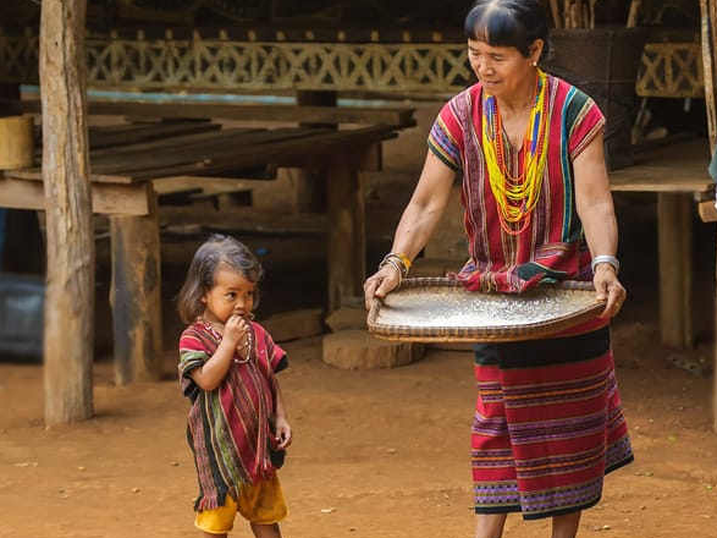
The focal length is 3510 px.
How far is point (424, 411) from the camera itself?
1597 centimetres

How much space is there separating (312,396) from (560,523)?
6352mm

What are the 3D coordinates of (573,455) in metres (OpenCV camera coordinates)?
(0.61, 0.53, 9.98)

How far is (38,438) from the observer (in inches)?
616

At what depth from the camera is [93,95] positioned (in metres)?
34.0

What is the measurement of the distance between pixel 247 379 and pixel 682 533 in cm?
214

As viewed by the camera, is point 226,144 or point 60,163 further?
point 226,144

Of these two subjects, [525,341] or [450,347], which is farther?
[450,347]

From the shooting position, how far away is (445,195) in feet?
32.9

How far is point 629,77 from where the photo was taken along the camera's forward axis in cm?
1532

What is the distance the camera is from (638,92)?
58.3ft

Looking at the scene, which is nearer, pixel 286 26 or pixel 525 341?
pixel 525 341

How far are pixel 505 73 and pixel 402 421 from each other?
6487 millimetres

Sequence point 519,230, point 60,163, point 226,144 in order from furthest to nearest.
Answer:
point 226,144
point 60,163
point 519,230

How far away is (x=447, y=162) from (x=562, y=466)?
0.92 m

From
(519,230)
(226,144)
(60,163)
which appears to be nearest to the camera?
(519,230)

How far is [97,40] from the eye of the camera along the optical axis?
21.1 meters

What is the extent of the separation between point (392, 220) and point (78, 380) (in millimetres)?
10020

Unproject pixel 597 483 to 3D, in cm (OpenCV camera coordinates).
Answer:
(69, 62, 1013)

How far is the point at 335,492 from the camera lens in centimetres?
1349

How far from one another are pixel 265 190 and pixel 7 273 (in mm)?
10975

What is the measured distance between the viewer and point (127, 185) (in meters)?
16.7

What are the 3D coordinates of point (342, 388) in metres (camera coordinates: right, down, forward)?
(-0.08, 0.57, 16.88)
